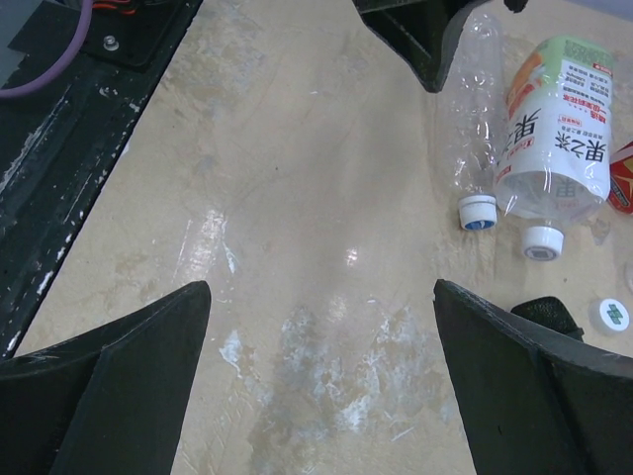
How much distance lies between the spot at pixel [523, 47] and the spot at pixel [161, 344], point to point? Give it in millimeters. Format: JSON
=> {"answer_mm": 538}
At what distance from the camera does the spot at pixel [161, 344] appear? Give it in millimeters. Format: JSON
=> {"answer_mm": 107}
Which is farther out, the spot at pixel [523, 47] or the spot at pixel [84, 179]? Format: JSON
=> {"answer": "spot at pixel [523, 47]"}
How far are the spot at pixel [502, 359] and the spot at pixel [84, 179] from each other? Give it in millimeters. Format: JSON
=> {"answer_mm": 334}
